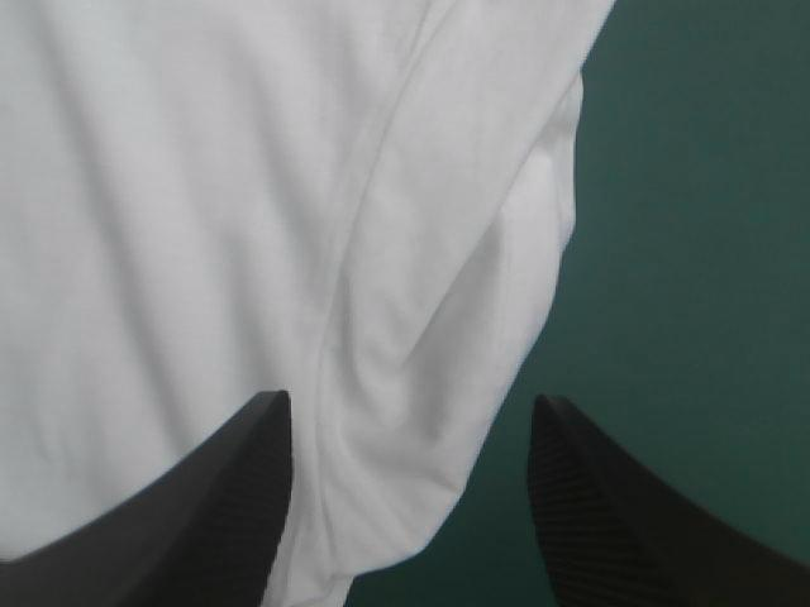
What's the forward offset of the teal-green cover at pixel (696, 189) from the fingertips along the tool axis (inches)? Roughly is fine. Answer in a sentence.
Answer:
The along-axis distance from the fingertips to the teal-green cover at pixel (696, 189) works out to 4 in.
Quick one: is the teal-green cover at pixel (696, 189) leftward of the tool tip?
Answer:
No
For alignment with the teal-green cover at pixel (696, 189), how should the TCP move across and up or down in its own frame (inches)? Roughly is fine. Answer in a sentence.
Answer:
The sideways and vertical offset from the gripper's axis to the teal-green cover at pixel (696, 189) is 4 in right and 1 in up.
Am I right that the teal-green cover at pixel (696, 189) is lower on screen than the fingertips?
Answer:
No.
